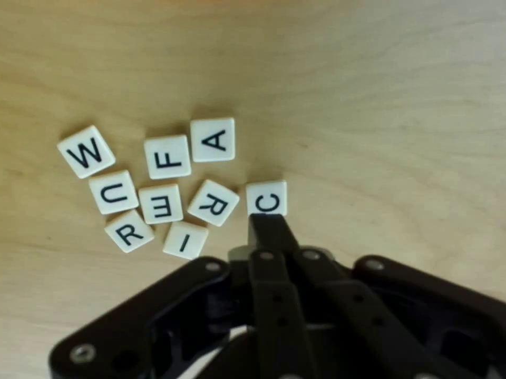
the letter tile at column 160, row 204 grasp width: 1.9cm
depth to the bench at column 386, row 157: 17.7cm
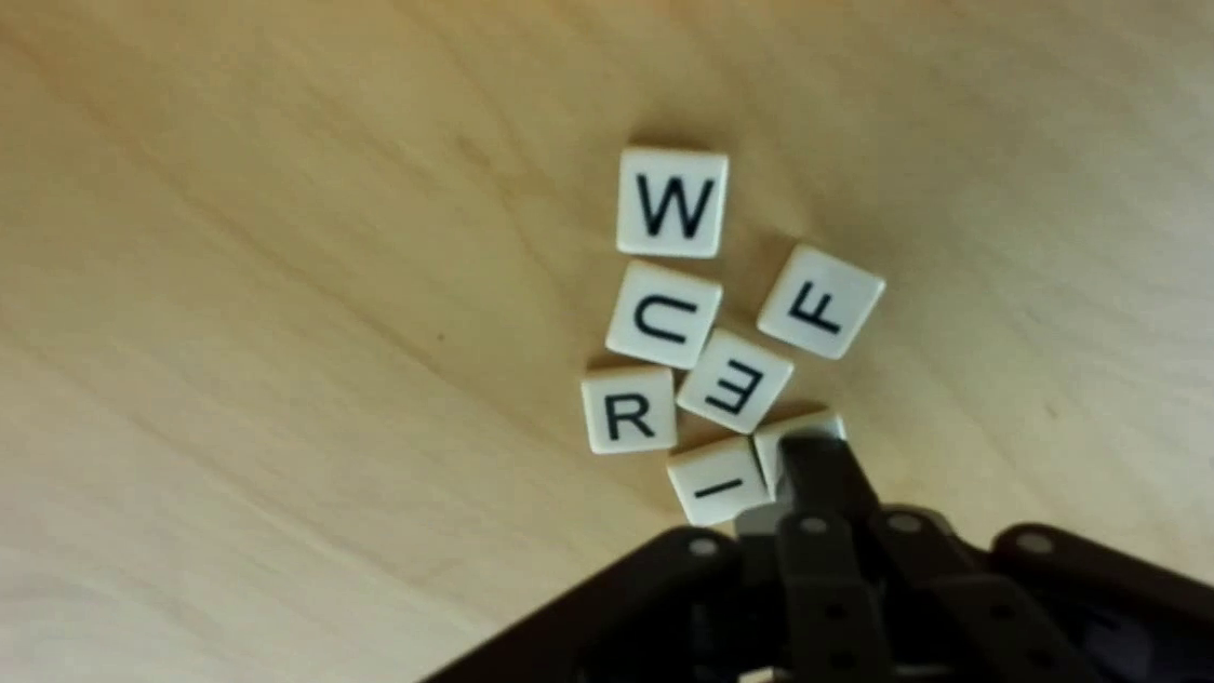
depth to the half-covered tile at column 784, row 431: 16.9cm
